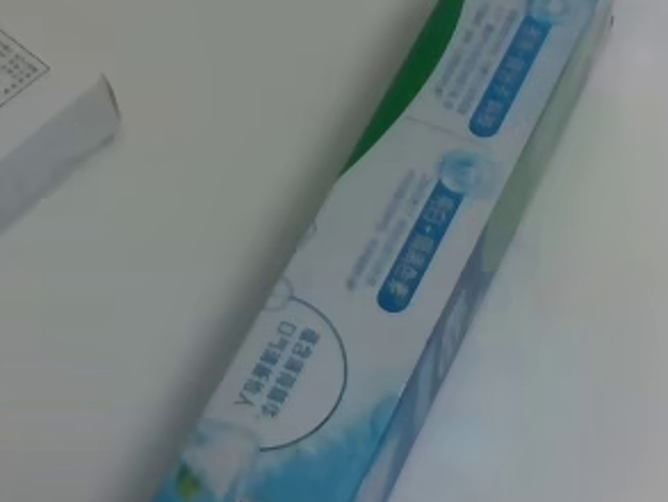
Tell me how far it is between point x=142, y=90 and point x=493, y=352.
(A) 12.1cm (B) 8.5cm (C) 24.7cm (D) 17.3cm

A

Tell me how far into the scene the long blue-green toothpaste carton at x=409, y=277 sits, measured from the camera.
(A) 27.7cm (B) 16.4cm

A

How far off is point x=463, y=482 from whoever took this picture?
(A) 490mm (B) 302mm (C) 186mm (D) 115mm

B

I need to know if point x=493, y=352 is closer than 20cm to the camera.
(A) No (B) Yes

A

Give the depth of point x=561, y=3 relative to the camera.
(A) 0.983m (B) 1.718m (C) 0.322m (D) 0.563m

C

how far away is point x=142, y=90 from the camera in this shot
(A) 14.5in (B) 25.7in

A

